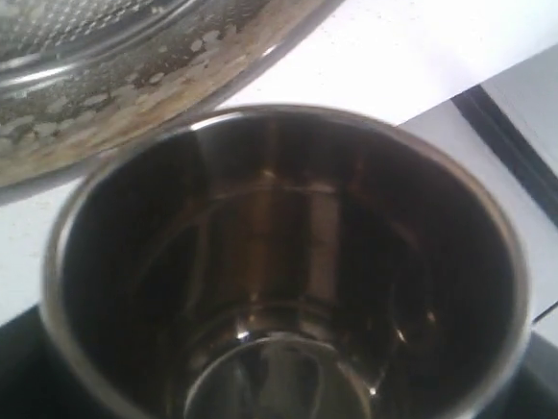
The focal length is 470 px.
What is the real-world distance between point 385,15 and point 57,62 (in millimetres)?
212

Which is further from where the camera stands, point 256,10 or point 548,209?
point 548,209

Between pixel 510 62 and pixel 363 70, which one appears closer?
pixel 363 70

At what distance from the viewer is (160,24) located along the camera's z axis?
0.17 m

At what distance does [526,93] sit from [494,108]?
7.0 centimetres

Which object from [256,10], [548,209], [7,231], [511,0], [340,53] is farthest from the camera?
[548,209]

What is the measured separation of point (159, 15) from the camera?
17.2cm

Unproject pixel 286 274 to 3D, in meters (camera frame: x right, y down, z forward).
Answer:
(0.002, 0.017, 0.125)

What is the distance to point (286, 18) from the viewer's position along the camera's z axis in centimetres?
16.4

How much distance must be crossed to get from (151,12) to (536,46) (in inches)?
22.96

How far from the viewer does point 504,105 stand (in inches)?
40.27

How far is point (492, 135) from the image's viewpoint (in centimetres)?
103.6

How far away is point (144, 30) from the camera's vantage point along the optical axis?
0.17m

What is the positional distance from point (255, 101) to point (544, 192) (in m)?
0.85

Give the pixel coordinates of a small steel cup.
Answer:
(285, 283)

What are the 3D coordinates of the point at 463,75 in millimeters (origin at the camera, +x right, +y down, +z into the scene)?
(204, -148, 519)

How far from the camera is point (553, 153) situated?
3.104 ft

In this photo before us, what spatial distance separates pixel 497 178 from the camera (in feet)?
3.27
